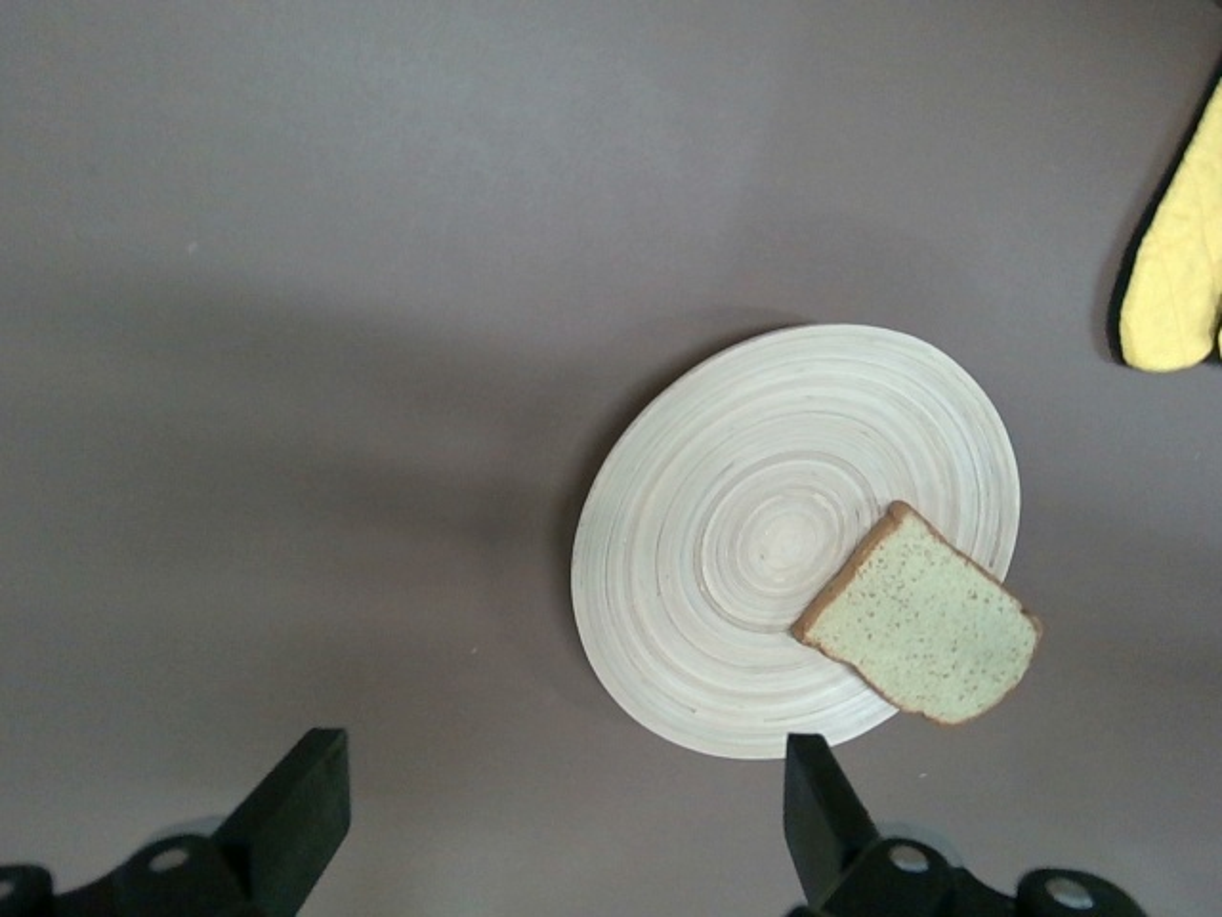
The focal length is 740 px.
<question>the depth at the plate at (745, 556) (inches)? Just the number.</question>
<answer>19.2</answer>
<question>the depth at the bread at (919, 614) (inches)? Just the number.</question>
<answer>19.2</answer>
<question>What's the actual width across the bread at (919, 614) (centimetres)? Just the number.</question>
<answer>14.2</answer>
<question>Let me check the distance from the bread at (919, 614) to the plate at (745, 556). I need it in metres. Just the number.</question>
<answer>0.121</answer>
